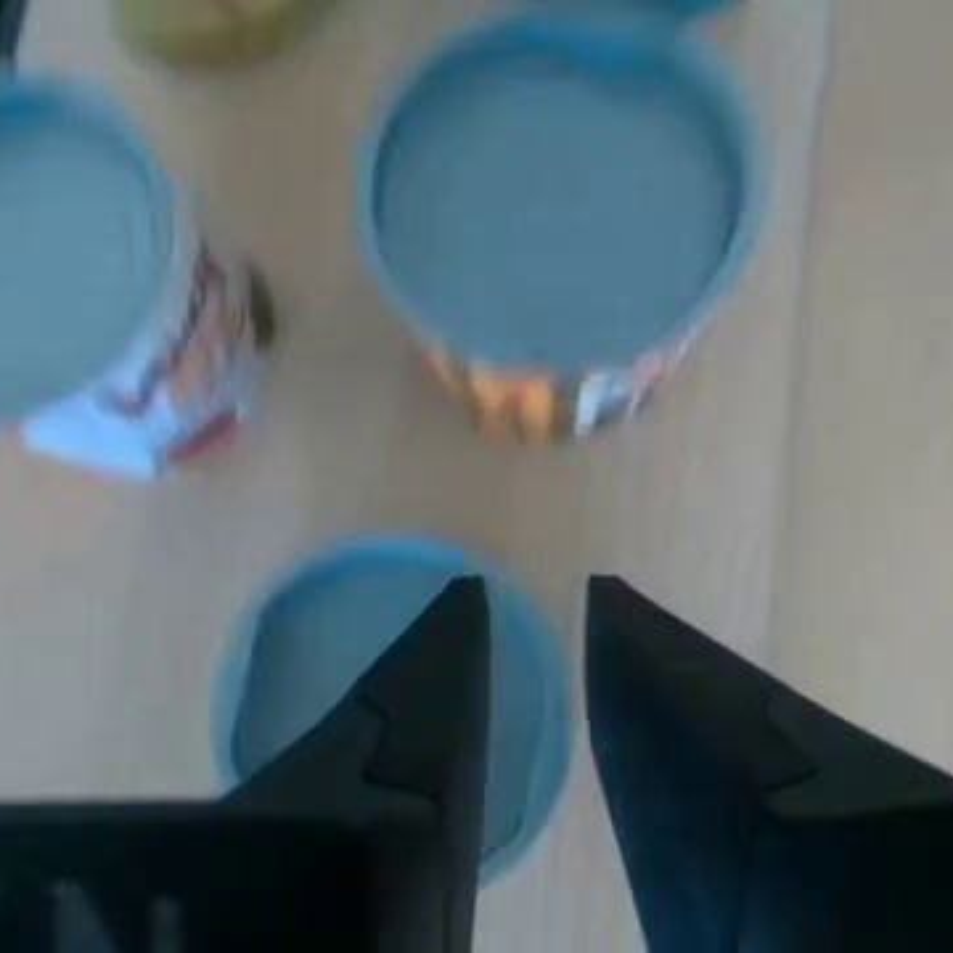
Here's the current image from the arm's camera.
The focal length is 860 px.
Query: Numbering them 1 and 2 from the right in this photo, which gets number 1, the red-and-white label can at (x=14, y=266) or the orange label can at (x=562, y=226)?
Result: The orange label can
Query: Would light from a torch held at the orange label can at (x=562, y=226) have to travel left or right across the picture to reach the red-and-white label can at (x=14, y=266)?
Result: Left
